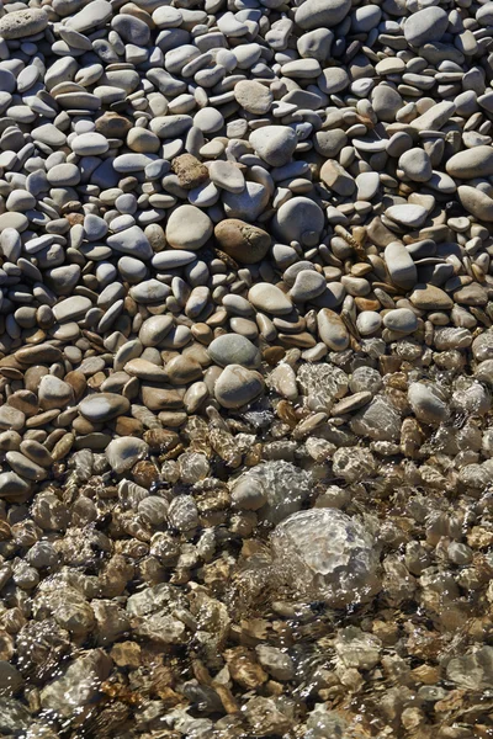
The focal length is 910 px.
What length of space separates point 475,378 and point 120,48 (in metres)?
2.13

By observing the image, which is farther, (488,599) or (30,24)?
(30,24)

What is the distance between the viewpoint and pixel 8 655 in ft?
8.75

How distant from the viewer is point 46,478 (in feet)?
10.5

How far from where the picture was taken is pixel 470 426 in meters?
3.29

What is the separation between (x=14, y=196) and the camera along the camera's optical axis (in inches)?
143

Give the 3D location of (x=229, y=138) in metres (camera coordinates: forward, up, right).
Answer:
(3.88, 0.98, -0.07)

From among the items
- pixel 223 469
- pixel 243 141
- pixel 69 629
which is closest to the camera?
pixel 69 629

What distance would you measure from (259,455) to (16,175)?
1.54 meters

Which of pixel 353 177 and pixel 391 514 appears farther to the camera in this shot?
pixel 353 177

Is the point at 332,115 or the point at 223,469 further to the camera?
the point at 332,115

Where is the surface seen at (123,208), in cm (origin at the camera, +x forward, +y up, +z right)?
(368, 65, -49)

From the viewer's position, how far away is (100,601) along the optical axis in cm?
280

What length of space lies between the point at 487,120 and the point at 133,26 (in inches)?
64.3

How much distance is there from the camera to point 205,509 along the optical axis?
10.1ft

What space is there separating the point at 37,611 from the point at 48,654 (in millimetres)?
161

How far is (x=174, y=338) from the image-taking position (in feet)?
11.5

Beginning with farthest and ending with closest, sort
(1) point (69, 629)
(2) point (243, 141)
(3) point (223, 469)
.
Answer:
(2) point (243, 141), (3) point (223, 469), (1) point (69, 629)

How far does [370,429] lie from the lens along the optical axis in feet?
10.8

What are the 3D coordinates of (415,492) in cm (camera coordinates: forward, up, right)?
(309, -42, 57)

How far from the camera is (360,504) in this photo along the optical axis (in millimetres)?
3061

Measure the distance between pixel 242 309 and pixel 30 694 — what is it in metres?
1.62

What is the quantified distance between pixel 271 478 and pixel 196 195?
126 cm
